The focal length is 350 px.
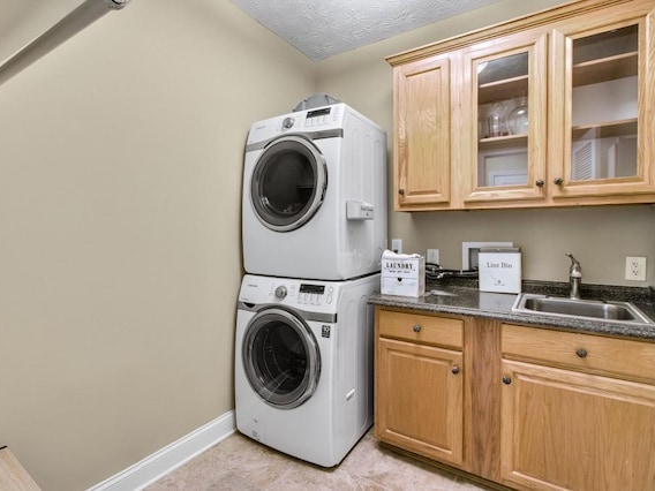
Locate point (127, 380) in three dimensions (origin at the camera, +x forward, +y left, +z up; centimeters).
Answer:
(163, 94, -64)

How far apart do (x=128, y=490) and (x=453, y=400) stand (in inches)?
62.9

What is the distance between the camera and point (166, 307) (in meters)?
1.80

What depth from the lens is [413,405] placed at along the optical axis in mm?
1820

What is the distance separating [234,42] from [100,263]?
1.54 m

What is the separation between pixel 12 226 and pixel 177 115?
0.90m

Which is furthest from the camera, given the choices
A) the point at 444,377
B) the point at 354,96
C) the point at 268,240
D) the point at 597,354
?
the point at 354,96

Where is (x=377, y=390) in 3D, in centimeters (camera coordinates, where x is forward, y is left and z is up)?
(194, -28, -80)

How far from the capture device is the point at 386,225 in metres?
2.51

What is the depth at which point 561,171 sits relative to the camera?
5.72ft

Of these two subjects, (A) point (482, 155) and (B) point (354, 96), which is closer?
(A) point (482, 155)

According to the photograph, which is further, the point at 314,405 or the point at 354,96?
the point at 354,96

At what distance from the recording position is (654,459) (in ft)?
4.28

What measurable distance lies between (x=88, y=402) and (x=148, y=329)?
38 cm

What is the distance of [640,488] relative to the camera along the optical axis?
4.35 feet

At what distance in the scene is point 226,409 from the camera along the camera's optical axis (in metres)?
2.13

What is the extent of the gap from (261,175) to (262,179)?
0.07 feet

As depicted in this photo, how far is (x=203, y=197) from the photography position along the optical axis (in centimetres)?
198

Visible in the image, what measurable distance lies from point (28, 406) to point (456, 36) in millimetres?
2782

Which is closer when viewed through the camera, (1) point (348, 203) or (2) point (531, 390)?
(2) point (531, 390)

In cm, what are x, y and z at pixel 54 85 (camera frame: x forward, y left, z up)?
(138, 109, 64)

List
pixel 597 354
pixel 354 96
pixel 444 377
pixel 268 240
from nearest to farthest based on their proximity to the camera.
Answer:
1. pixel 597 354
2. pixel 444 377
3. pixel 268 240
4. pixel 354 96

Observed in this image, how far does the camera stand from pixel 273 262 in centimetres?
205
